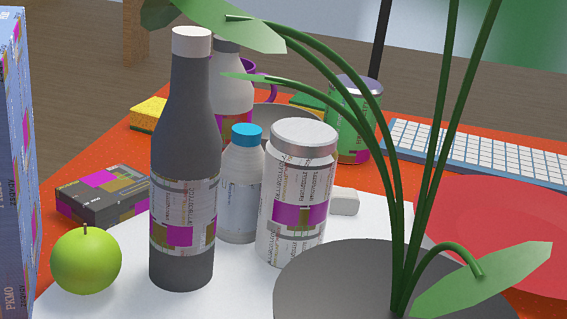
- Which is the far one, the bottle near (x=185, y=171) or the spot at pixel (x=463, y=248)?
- The bottle near (x=185, y=171) is deeper.
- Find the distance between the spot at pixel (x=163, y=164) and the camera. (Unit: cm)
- The camera is 47.4 cm from the spot at pixel (x=163, y=164).
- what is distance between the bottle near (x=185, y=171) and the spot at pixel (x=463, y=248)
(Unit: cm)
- They're about 27.5 cm apart.
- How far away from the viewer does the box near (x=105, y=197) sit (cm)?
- It's about 60.4 cm away.
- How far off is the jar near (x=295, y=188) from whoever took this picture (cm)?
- 52.8 cm.
